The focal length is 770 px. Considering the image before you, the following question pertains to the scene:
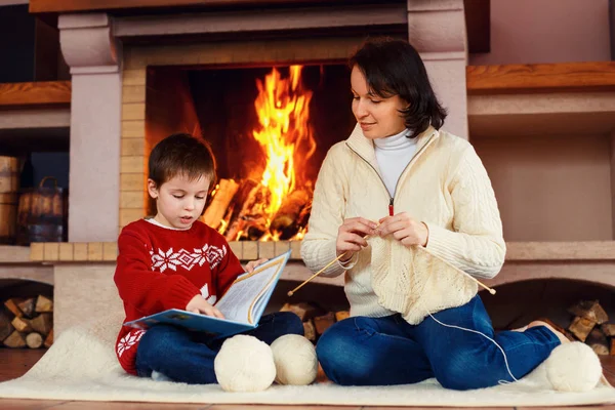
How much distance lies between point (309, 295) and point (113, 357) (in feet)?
3.57

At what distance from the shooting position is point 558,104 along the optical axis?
2.43m

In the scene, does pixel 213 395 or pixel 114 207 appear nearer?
pixel 213 395

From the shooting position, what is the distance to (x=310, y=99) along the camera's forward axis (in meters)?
2.64

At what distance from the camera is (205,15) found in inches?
95.3

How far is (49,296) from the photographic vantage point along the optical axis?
9.34 feet

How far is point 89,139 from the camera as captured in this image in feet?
8.24

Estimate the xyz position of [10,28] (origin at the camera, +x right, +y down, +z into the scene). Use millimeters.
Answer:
(-1140, -679, 2973)

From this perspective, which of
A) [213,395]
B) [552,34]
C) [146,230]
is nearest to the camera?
[213,395]

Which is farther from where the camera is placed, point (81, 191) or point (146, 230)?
point (81, 191)

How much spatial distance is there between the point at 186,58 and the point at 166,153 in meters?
1.01

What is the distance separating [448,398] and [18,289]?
2.23 metres

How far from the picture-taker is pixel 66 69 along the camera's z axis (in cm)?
304

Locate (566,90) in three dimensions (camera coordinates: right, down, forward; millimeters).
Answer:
(809, -357, 2418)

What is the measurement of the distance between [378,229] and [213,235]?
0.50m

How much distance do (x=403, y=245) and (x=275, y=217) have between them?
1.12 m

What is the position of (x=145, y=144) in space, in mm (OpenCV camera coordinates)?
(-526, -197, 2504)

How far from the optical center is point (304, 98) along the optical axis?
2.63m

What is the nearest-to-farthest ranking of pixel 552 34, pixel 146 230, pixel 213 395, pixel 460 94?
pixel 213 395
pixel 146 230
pixel 460 94
pixel 552 34

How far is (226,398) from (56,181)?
1.91 m

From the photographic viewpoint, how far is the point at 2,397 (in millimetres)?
1374

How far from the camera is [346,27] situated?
2.37 m
